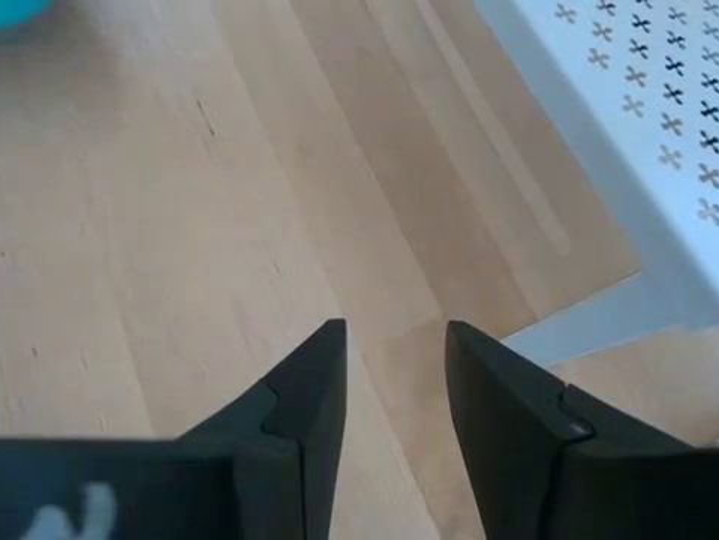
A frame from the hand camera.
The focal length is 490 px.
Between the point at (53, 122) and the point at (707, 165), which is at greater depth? the point at (53, 122)
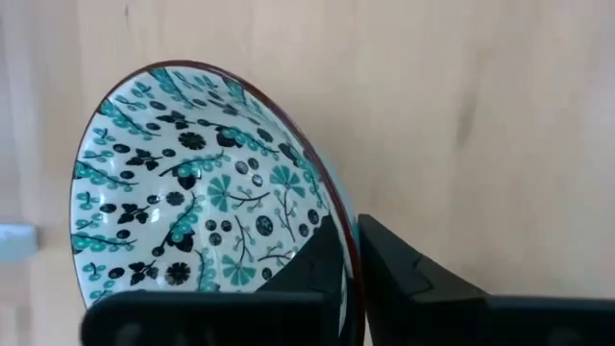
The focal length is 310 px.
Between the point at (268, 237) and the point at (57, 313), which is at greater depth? the point at (57, 313)
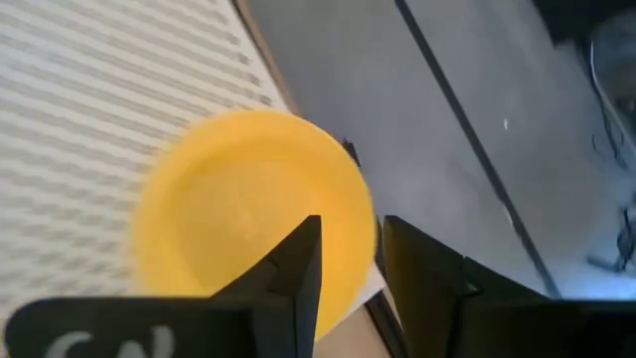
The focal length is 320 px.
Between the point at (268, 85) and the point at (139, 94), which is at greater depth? the point at (268, 85)
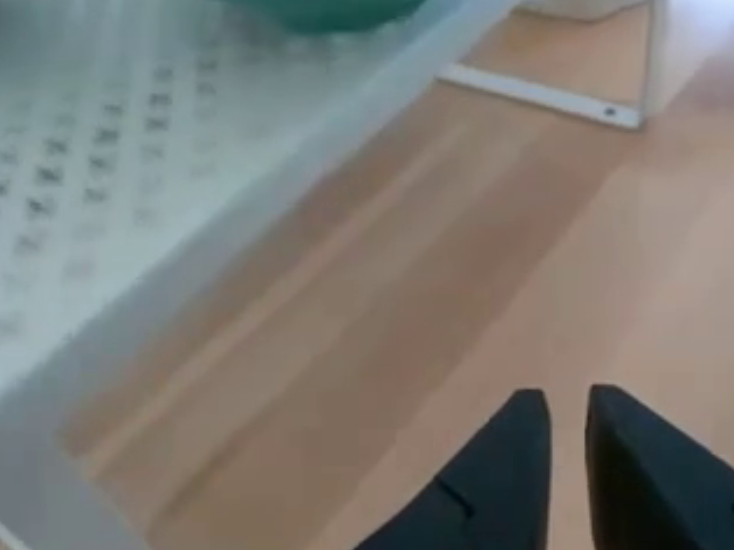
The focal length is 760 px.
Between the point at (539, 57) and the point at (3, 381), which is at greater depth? the point at (539, 57)
